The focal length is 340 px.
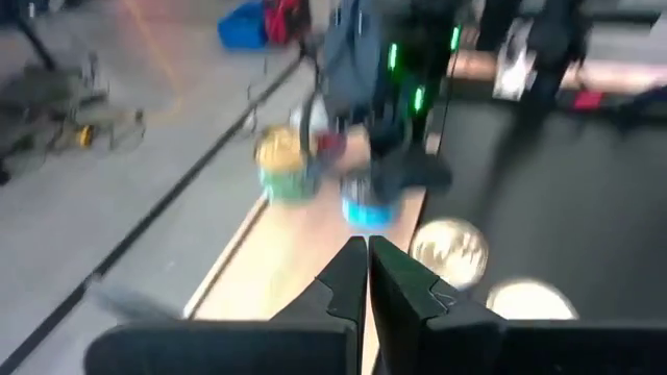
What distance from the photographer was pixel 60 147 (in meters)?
2.16

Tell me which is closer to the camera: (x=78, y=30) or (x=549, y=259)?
(x=549, y=259)

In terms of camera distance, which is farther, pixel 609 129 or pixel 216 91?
pixel 216 91

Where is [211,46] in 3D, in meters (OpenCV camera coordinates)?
(-1.110, -1.282, 2.970)

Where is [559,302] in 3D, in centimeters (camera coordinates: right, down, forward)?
(22.5, 11.3, 33.8)

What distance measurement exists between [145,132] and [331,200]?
7.034 ft

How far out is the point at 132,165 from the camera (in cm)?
196.6

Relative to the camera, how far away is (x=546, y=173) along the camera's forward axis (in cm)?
50.9

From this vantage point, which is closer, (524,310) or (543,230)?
(524,310)

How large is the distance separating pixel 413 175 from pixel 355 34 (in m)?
0.13

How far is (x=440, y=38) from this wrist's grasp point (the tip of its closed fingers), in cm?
24.5

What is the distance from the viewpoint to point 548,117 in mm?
596

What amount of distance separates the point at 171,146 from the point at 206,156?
288 millimetres

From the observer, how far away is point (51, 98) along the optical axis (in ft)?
8.11

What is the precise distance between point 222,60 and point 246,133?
3.536ft

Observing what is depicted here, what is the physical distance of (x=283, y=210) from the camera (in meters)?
0.46

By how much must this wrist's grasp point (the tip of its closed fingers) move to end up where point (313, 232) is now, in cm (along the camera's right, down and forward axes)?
(-4.0, 3.4, 32.3)

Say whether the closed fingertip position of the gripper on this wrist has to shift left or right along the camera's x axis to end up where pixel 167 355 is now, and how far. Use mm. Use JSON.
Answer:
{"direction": "left", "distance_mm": 28}

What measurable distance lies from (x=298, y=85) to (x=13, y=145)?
1873mm

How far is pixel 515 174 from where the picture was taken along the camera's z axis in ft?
1.69

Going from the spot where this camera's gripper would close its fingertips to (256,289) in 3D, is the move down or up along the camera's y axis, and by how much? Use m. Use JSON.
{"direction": "down", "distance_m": 0.094}

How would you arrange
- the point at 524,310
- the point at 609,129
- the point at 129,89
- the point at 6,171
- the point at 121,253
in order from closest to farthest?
the point at 524,310, the point at 609,129, the point at 121,253, the point at 6,171, the point at 129,89

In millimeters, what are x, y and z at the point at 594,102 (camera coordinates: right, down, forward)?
(455, -156, 588)

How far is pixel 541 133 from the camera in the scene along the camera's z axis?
0.57 metres

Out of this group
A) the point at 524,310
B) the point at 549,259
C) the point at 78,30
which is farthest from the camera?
the point at 78,30

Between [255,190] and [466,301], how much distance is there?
5.644 feet

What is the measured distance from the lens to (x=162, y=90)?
253.4 centimetres
